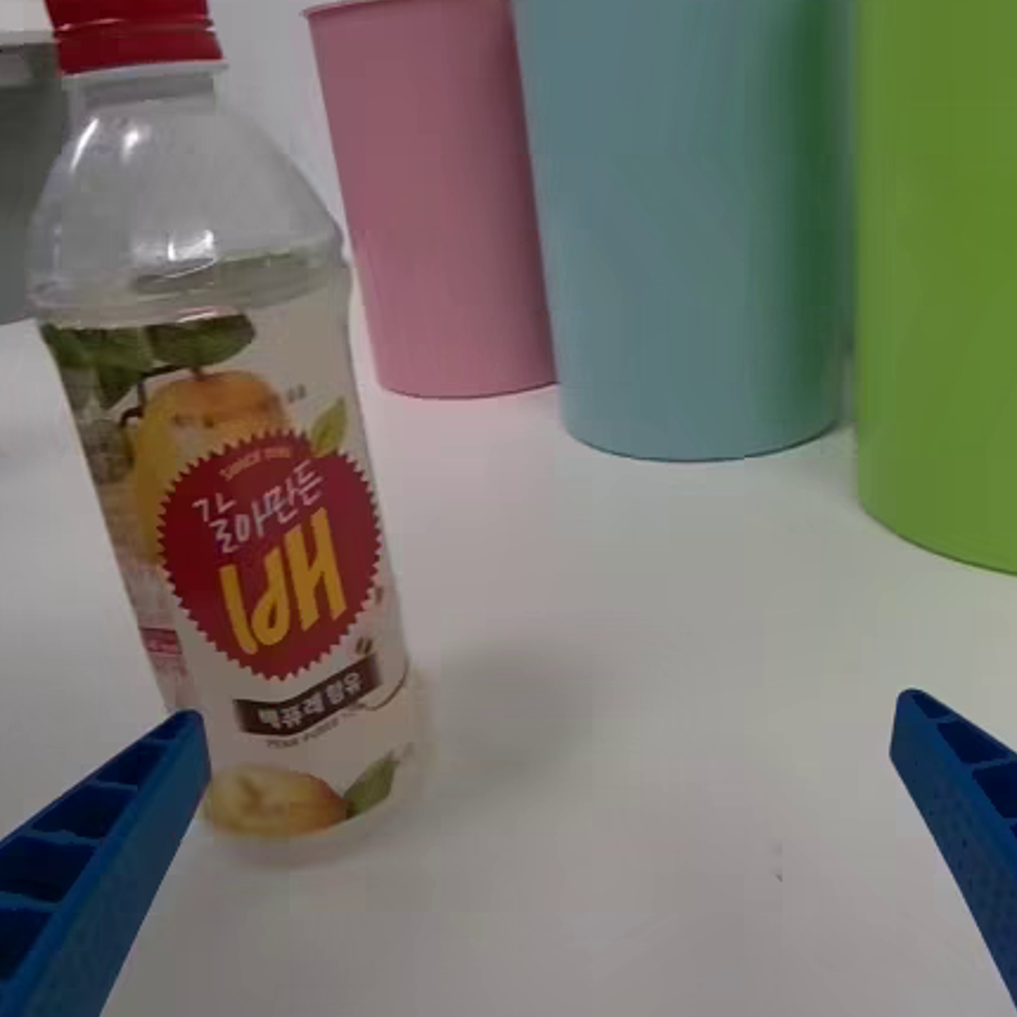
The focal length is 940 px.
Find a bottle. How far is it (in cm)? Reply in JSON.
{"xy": [197, 323], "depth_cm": 18.2}
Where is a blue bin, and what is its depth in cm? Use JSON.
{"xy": [691, 143], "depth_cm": 38.4}
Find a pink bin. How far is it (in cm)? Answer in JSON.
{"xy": [425, 117], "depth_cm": 49.8}
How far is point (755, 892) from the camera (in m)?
0.215
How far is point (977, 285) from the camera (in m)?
0.297
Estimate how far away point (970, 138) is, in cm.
28.4
